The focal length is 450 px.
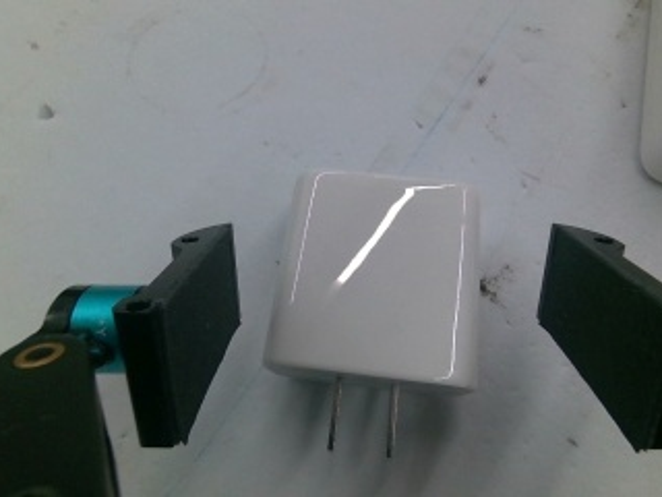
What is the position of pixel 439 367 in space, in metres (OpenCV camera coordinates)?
(0.023, 0.025, 0.092)

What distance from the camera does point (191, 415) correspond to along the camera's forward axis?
0.254ft

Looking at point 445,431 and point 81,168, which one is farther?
point 81,168

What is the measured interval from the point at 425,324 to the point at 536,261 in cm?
5.3

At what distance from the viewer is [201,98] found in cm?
15.6

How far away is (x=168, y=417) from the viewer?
0.072m

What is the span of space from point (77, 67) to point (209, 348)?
133 millimetres

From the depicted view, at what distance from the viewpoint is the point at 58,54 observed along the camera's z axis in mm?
167

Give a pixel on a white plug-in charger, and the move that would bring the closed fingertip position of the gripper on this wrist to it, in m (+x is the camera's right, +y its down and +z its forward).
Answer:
[373, 282], offset (-0.005, 0.000, -0.013)

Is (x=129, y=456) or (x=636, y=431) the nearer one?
(x=636, y=431)

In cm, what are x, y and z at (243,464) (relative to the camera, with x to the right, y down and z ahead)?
(-2.2, 5.4, 11.3)

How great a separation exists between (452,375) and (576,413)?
47 millimetres

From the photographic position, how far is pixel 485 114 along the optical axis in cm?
14.9

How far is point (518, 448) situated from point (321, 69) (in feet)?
0.438

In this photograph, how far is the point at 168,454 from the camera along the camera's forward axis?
0.376ft

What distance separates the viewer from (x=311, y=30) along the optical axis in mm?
166

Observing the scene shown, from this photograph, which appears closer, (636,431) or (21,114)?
(636,431)

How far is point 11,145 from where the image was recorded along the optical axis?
0.500ft
